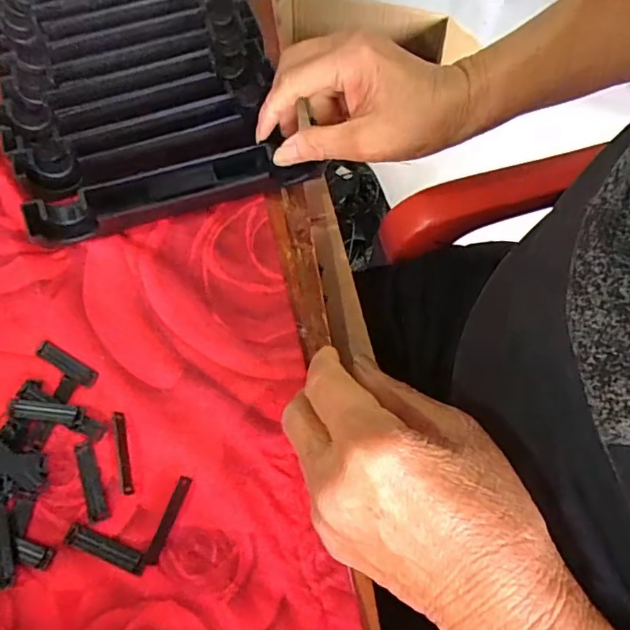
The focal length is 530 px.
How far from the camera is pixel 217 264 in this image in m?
0.353

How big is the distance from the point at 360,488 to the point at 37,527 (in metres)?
0.193

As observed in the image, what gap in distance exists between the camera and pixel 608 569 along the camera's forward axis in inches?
8.41

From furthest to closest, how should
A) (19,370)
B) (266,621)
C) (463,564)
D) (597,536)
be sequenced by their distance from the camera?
(19,370), (266,621), (597,536), (463,564)

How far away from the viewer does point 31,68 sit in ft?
1.356

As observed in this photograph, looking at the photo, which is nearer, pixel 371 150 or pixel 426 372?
pixel 371 150

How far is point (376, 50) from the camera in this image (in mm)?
305

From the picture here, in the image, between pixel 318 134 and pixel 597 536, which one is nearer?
pixel 597 536

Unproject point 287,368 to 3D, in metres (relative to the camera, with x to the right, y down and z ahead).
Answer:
(-0.017, 0.033, 0.325)

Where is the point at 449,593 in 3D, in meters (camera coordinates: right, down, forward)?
(0.049, 0.103, 0.196)

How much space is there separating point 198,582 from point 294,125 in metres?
0.281

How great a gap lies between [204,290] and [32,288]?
111 millimetres

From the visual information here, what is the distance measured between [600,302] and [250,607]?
218mm

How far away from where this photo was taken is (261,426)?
0.308 meters

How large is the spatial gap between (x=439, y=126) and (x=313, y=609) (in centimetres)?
27.7

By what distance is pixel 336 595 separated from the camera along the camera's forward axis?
0.890 ft

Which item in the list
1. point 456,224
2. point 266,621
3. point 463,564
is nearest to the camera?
point 463,564

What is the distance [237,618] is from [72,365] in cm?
17.1

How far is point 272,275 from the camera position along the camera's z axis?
0.352 metres

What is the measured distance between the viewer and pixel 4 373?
32.3cm

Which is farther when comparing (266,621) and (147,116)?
(147,116)

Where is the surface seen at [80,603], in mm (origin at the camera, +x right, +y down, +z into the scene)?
(-119, 145, 269)

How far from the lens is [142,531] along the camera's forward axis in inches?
11.29
